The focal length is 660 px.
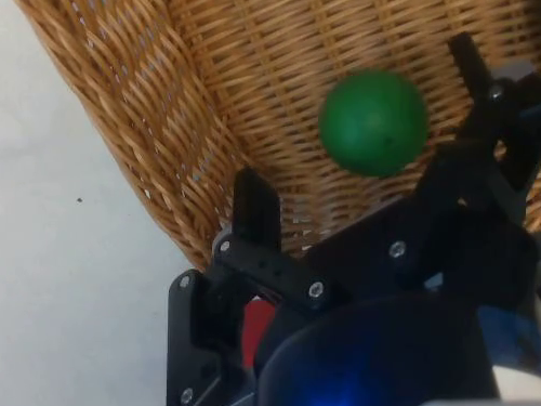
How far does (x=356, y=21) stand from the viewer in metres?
0.27

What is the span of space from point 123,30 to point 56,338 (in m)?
0.24

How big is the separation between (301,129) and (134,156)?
79 mm

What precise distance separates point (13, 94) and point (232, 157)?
0.12m

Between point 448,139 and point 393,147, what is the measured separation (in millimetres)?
42

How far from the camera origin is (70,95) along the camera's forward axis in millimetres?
328

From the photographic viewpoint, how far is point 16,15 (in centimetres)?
30.9

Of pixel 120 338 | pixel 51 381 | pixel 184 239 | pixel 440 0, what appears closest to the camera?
pixel 440 0

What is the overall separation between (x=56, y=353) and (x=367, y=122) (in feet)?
0.93

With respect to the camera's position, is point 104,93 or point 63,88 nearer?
point 104,93

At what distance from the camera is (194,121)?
29.2 centimetres

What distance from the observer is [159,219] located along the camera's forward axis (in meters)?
0.28

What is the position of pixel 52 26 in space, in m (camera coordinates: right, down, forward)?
(-0.078, -0.063, 0.239)

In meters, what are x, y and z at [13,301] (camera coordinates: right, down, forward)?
(-0.160, 0.061, 0.413)

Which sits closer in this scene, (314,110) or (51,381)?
(314,110)

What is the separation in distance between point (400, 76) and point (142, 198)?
0.12 meters

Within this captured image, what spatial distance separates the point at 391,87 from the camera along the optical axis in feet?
0.85

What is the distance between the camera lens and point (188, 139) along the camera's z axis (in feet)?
0.96

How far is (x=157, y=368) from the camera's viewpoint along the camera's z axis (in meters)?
0.43

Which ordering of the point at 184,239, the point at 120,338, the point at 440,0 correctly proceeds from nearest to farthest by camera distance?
the point at 440,0
the point at 184,239
the point at 120,338

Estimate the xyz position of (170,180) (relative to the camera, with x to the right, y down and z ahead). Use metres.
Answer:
(-0.043, -0.010, 0.280)

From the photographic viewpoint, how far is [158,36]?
27.8 cm

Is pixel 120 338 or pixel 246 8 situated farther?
pixel 120 338
